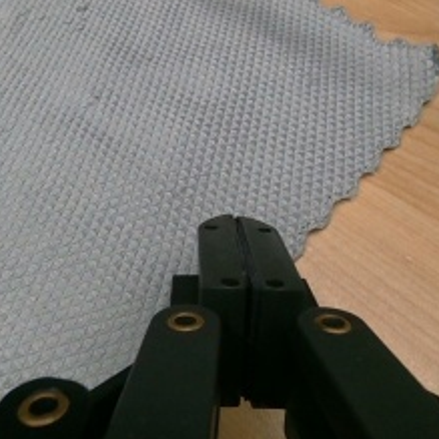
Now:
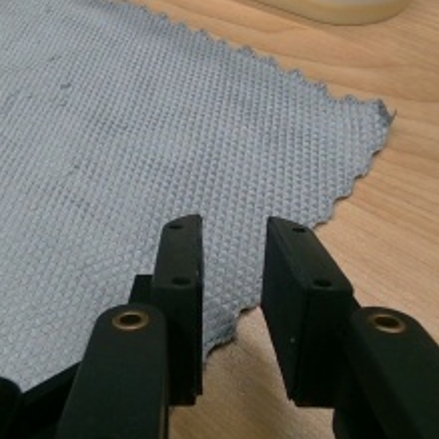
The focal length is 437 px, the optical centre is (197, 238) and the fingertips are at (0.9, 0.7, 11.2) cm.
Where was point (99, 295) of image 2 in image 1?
[125, 239]
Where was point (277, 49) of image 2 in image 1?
out of view
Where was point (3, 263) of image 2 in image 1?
[16, 199]
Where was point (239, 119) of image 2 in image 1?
[277, 57]
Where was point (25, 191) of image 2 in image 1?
[39, 121]
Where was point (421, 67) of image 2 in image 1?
out of view
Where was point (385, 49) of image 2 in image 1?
[428, 12]
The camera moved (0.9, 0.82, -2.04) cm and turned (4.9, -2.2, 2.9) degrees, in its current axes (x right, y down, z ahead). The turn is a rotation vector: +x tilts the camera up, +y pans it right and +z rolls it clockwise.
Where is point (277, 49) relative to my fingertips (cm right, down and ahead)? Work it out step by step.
In image 1: out of view, so can't triangulate
Estimated depth ≈ 20.1 cm
Right of the camera = (x - centre x) × depth / focal length = (277 - 197) × 20.1 / 437 = 3.7 cm
Down from the camera = (y - centre y) × depth / focal length = (49 - 238) × 20.1 / 437 = -8.7 cm
From the fingertips = (right, down, depth) - fingertips = (3.7, -8.7, 20.1) - (0.9, 0.7, 11.2) = (2.8, -9.4, 8.9) cm
Is that point where the fingertips would close? no
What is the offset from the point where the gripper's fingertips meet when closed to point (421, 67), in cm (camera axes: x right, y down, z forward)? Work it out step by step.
In image 1: out of view, so can't triangulate
Estimated depth ≈ 18.7 cm
Right of the camera = (x - centre x) × depth / focal length = (421 - 197) × 18.7 / 437 = 9.6 cm
Down from the camera = (y - centre y) × depth / focal length = (67 - 238) × 18.7 / 437 = -7.3 cm
From the fingertips = (right, down, depth) - fingertips = (9.6, -7.3, 18.7) - (0.9, 0.7, 11.2) = (8.7, -8.0, 7.5) cm
Is that point where the fingertips would close? no
